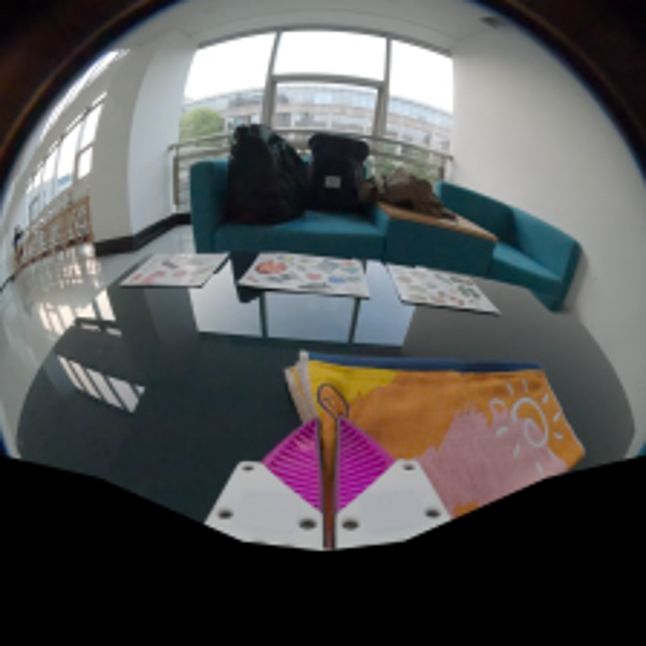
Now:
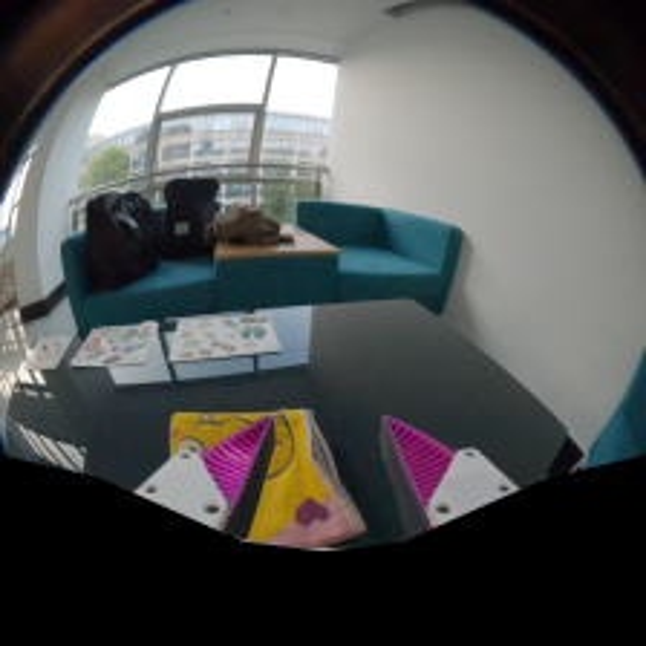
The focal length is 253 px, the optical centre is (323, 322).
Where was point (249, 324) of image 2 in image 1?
[461, 284]
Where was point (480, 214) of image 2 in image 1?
[595, 236]
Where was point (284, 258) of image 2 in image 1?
[450, 231]
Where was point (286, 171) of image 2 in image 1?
[415, 151]
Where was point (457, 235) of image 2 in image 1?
[577, 249]
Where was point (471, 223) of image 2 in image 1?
[587, 241]
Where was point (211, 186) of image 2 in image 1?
[362, 149]
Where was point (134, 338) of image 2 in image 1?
[336, 271]
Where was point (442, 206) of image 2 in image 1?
[565, 219]
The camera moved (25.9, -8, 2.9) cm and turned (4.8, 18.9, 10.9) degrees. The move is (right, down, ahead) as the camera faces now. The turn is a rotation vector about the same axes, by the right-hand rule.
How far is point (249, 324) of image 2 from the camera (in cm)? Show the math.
Match in image 1: (461, 284)
Lens distortion: too large to triangulate
Estimated depth ≈ 51.6 cm
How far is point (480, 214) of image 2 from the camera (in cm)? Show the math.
Match in image 1: (595, 236)
Lens distortion: too large to triangulate
Estimated depth ≈ 94.5 cm
